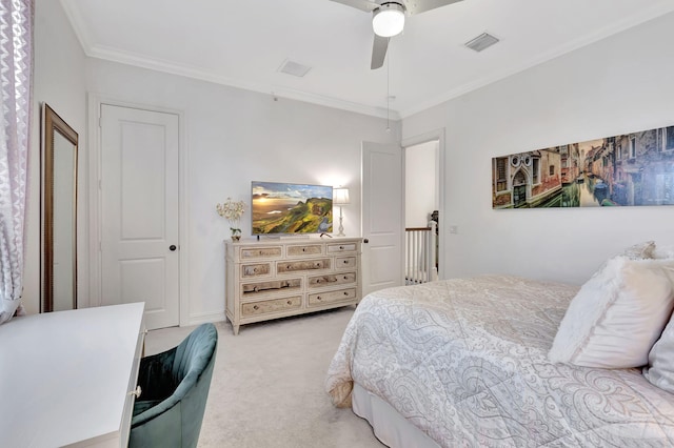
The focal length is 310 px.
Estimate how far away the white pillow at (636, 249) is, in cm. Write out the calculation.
Edges: (621, 253), (655, 251)
Real span ≈ 19.6 cm
Span in the image = sqrt((655 - 621)^2 + (253 - 251)^2) = 34 px
Depth = focal length * real span / span in the image = 310 * 19.6 / 34 = 178.7 cm
